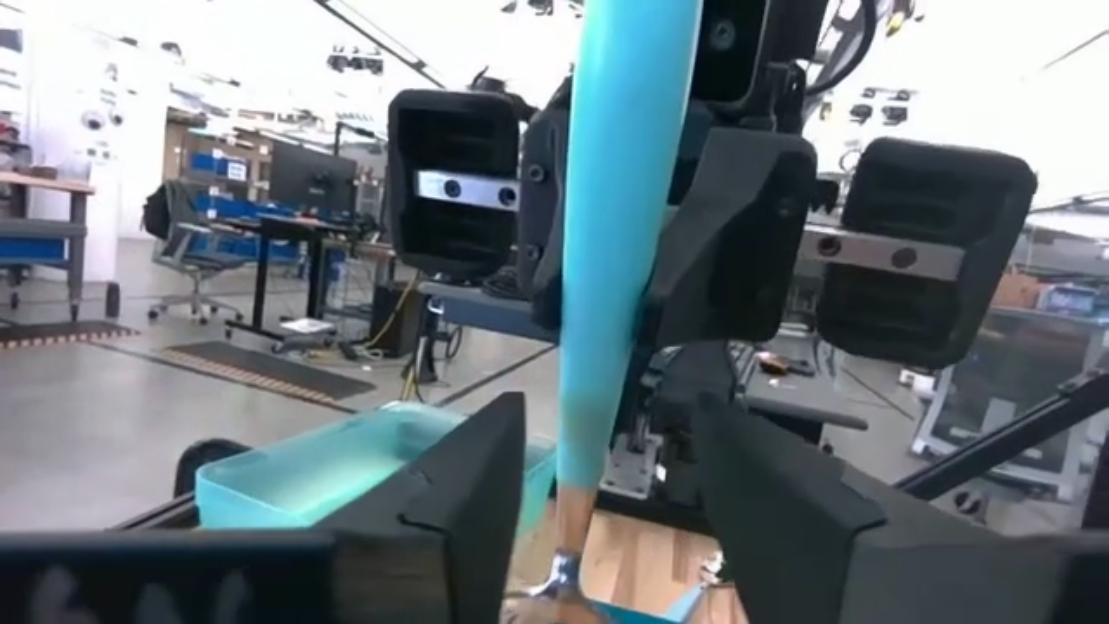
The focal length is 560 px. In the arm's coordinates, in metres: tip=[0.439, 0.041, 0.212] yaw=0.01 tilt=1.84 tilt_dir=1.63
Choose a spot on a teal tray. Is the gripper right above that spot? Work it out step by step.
Teal tray: pixel (283, 484)
Spot straight below the gripper: (611, 415)
Gap right in the image ≈ -0.211 m
Gap up in the image ≈ 0.337 m, ignoring height (the point only appears below the landing spot because of the viewpoint)
Image right, in the arm's axes = (cos(yaw), sin(yaw)) = (cos(0.01), sin(0.01)) = (1.000, 0.010)
Image up, in the arm's axes = (-sin(yaw), cos(yaw)) = (-0.010, 1.000)
Move = gap right · image right + gap up · image up = -0.211 · (1.000, 0.010) + 0.337 · (-0.010, 1.000) = (-0.214, 0.335) m
New position = tip + move = (0.439, 0.041) + (-0.214, 0.335) = (0.225, 0.376) m
Length of the move = √((-0.214)² + 0.335²) = 0.398 m
Lined up (within 0.02 m)? 0.398 ≥ 0.02, so no
